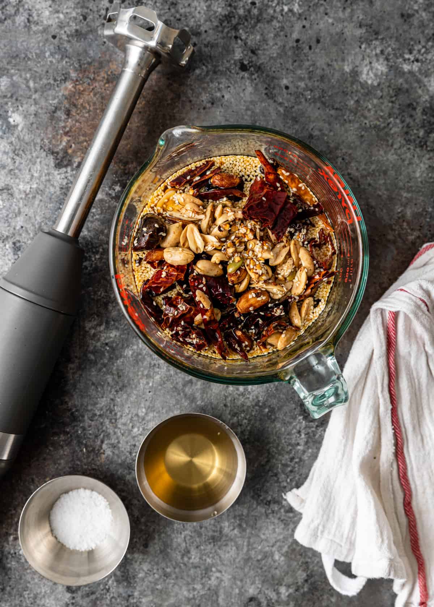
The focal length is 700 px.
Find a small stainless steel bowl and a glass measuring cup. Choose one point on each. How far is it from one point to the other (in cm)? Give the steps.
Small stainless steel bowl: at (190, 468), depth ≈ 47.7 cm
Glass measuring cup: at (343, 292), depth ≈ 43.9 cm
Offset in the image plane ≈ 15.3 cm
Depth offset = 47.7 - 43.9 = 3.8 cm
Straight-line distance = √(offset in the image plane² + depth offset²) = √(15.3² + 3.8²) = 15.8 cm
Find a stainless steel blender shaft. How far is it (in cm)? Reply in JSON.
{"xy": [121, 101], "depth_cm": 43.5}
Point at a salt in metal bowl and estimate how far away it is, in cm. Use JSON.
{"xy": [56, 551], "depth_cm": 47.0}
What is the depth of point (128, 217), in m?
0.435
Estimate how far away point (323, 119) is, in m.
0.469
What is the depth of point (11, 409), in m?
0.432
